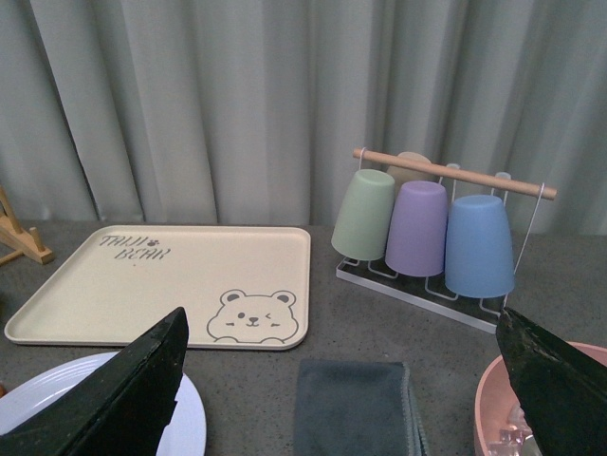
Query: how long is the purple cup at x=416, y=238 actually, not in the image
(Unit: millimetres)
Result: ~120 mm.
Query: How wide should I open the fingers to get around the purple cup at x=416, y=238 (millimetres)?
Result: ~67 mm.
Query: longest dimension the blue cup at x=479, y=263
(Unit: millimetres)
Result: ~119 mm.
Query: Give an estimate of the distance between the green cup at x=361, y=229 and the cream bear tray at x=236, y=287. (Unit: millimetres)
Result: ~204 mm.
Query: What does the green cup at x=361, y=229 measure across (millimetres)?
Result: ~69 mm.
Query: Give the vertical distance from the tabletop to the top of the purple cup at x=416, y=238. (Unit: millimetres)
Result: ~167 mm.
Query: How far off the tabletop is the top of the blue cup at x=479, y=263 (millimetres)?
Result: ~168 mm.
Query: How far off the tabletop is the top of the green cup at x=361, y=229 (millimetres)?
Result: ~168 mm.
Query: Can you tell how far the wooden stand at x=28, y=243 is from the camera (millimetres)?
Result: ~611 mm.
